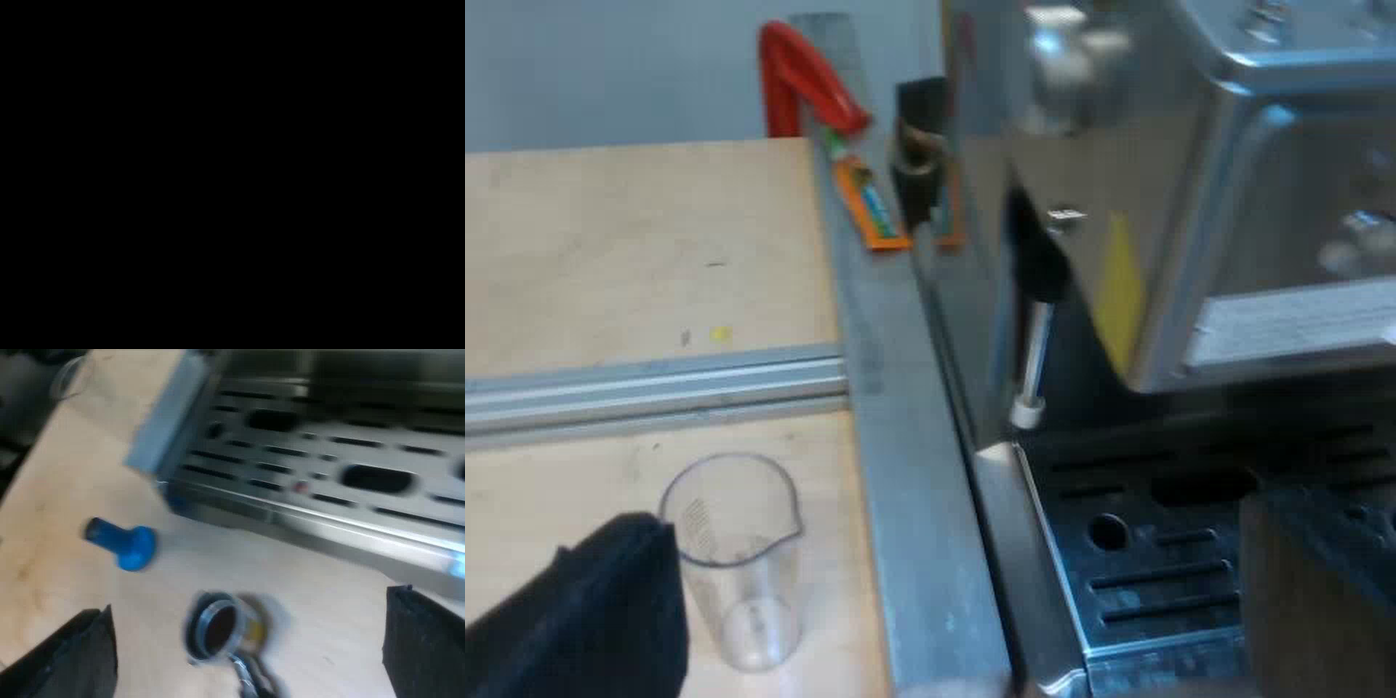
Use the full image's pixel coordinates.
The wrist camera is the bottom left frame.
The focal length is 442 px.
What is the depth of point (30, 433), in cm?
194.7
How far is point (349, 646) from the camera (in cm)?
33.4
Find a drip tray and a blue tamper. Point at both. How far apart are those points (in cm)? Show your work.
Drip tray: at (341, 442), depth ≈ 33.6 cm
Blue tamper: at (124, 541), depth ≈ 45.4 cm
Offset across the image ≈ 21.0 cm
Depth offset = 45.4 − 33.6 = 11.8 cm
Total distance = √(offset across the image² + depth offset²) = √(21.0² + 11.8²) = 24.1 cm
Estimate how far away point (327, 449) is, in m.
0.340
